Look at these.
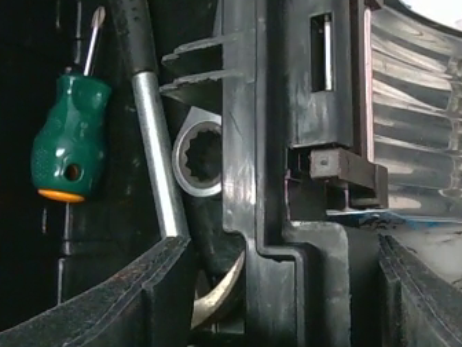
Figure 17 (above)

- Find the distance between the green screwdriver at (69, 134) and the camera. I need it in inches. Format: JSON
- {"answer_in": 10.4}
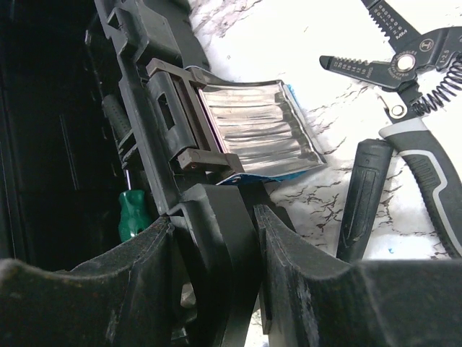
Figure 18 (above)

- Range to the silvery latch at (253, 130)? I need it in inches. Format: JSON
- {"answer_in": 6.0}
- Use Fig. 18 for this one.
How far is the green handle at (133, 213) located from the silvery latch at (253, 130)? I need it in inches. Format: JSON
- {"answer_in": 4.7}
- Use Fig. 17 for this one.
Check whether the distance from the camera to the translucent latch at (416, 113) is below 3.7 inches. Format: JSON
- {"answer": false}
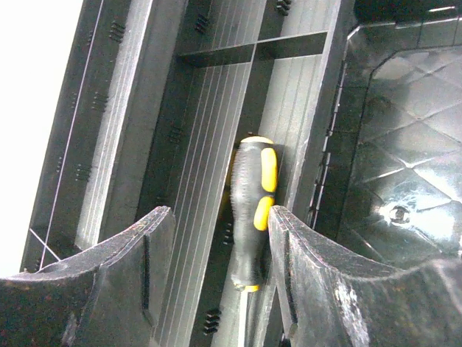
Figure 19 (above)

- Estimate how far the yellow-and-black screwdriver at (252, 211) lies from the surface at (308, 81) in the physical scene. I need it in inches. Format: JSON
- {"answer_in": 3.8}
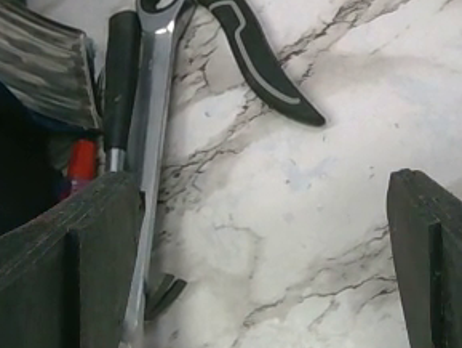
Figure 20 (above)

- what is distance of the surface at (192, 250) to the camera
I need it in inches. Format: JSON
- {"answer_in": 11.1}
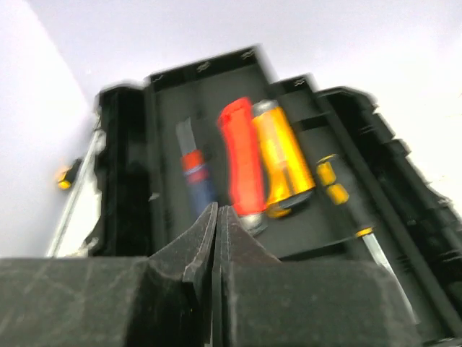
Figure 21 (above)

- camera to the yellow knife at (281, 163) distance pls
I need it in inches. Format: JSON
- {"answer_in": 12.3}
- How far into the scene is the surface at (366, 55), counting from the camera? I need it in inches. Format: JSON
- {"answer_in": 22.0}
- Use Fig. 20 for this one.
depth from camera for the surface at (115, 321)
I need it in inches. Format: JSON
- {"answer_in": 5.4}
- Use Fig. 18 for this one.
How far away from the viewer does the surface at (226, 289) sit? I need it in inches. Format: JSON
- {"answer_in": 4.0}
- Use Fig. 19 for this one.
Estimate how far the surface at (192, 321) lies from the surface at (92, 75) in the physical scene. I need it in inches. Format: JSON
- {"answer_in": 9.2}
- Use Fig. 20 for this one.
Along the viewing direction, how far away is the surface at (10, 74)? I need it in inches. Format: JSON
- {"answer_in": 10.7}
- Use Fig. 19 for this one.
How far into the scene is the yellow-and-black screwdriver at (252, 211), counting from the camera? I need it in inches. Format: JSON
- {"answer_in": 7.3}
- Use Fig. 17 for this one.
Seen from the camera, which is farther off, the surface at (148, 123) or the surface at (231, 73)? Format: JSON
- {"answer": "surface at (148, 123)"}
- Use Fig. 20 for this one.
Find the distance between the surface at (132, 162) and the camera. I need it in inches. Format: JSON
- {"answer_in": 11.8}
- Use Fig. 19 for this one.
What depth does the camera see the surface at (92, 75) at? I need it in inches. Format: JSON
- {"answer_in": 10.7}
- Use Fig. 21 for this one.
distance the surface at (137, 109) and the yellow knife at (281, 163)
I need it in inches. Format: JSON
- {"answer_in": 11.1}
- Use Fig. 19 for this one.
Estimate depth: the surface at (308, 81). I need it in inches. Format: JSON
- {"answer_in": 7.9}
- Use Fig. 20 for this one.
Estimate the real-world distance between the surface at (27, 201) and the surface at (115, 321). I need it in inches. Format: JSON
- {"answer_in": 6.3}
